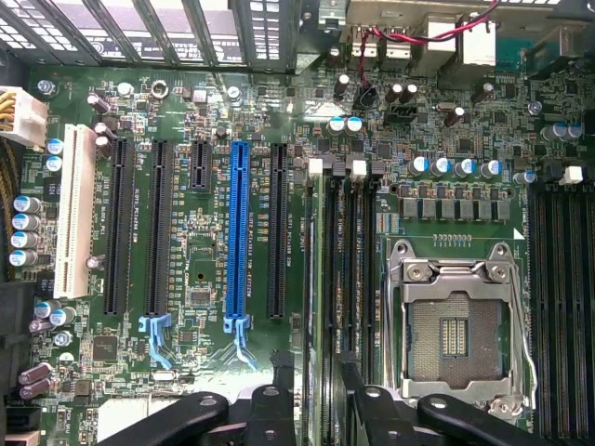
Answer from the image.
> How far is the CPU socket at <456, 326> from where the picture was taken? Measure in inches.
The camera is 7.7 in from the CPU socket at <456, 326>.
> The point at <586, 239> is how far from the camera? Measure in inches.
I'd estimate 7.9 in.
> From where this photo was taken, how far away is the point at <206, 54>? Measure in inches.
The point at <206, 54> sits about 7.4 in away.
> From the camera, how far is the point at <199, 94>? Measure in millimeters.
Roughly 199 mm from the viewpoint.
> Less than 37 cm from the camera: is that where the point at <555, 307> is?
yes
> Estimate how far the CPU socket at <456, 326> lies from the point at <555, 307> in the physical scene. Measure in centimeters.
Estimated: 5.6 cm.
